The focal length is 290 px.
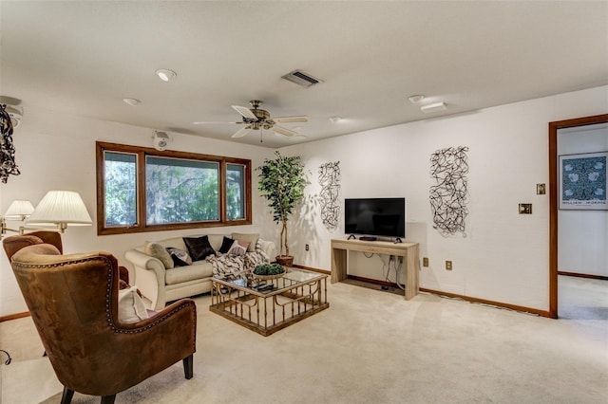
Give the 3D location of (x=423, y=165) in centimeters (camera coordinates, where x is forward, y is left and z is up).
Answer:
(423, -173, 53)

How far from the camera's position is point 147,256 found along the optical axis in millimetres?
3689

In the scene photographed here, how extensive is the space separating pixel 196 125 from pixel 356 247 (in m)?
3.04

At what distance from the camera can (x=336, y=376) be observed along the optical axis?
2.21 metres

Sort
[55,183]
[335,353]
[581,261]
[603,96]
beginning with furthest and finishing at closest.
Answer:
1. [581,261]
2. [55,183]
3. [603,96]
4. [335,353]

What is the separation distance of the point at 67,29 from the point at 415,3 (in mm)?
2218

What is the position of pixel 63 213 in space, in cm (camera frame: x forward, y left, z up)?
(216, 179, -9)

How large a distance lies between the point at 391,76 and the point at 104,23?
2258mm

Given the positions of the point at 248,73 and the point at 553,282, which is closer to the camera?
the point at 248,73

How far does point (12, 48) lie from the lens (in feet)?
7.04

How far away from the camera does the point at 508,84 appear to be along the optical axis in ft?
9.63

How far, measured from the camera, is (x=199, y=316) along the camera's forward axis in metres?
3.42

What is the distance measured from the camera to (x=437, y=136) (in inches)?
161

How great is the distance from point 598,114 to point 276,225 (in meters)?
5.13

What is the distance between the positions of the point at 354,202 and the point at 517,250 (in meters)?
2.21

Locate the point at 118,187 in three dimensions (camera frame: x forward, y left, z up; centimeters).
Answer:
(430, 274, 22)

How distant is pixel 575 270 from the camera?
16.5ft

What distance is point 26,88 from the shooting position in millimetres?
2912

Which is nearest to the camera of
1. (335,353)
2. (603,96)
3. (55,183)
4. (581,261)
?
(335,353)

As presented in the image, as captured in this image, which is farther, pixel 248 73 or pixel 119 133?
pixel 119 133

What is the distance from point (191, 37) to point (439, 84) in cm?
232

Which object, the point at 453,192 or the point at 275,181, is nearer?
the point at 453,192

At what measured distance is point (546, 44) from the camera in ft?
7.09
